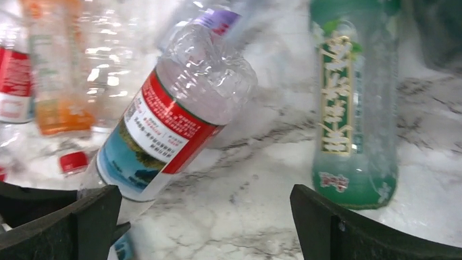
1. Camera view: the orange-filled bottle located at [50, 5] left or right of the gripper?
left
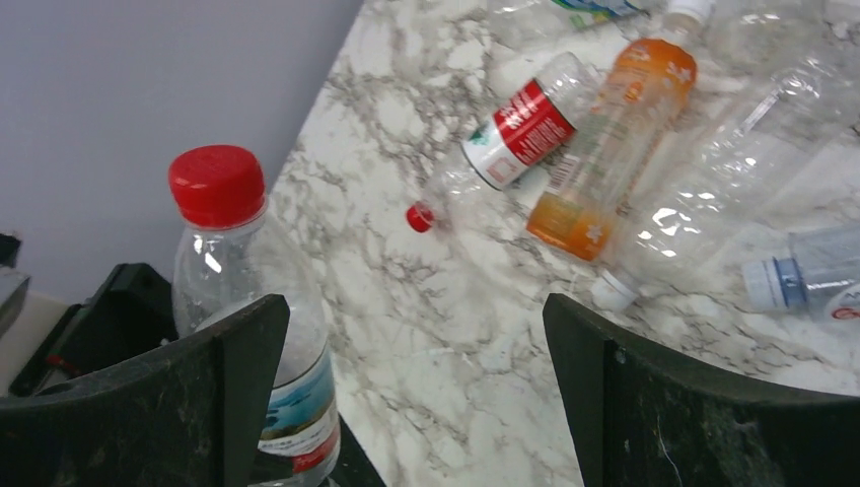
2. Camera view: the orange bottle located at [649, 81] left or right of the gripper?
right
